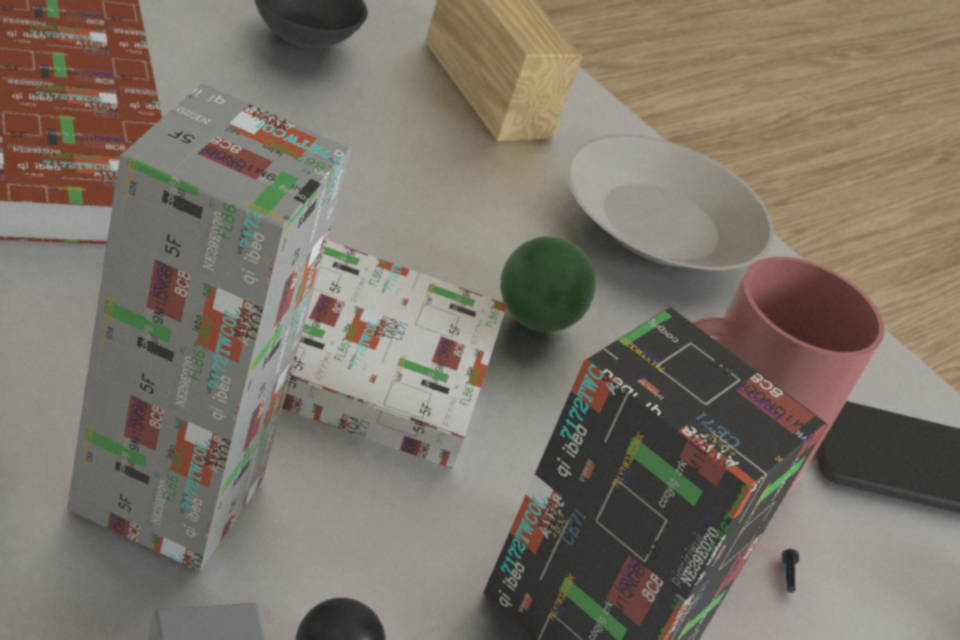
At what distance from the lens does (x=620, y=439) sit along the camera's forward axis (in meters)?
0.623

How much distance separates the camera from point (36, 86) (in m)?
0.882

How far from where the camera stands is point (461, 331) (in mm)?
826

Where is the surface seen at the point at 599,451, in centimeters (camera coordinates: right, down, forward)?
(5.1, 5.6, 63.3)

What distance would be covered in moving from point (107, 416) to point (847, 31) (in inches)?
108.78

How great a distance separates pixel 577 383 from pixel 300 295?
12.4 cm

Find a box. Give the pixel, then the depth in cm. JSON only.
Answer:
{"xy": [650, 490], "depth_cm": 62.2}

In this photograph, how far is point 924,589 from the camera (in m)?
0.807

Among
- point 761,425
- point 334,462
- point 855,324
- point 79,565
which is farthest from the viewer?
point 855,324

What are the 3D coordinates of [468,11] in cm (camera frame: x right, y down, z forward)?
(-0.8, -21.9, 104.8)

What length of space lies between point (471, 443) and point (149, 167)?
0.958 ft

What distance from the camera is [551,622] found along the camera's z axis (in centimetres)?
69.2

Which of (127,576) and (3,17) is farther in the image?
(3,17)

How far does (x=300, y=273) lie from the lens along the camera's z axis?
615 millimetres

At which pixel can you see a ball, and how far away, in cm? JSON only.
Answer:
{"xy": [548, 284], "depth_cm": 84.5}

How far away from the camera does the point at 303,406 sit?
771 mm

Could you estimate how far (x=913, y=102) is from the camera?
9.777 feet

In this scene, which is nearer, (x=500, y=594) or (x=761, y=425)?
(x=761, y=425)

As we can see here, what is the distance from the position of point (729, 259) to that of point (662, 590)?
38.1 centimetres
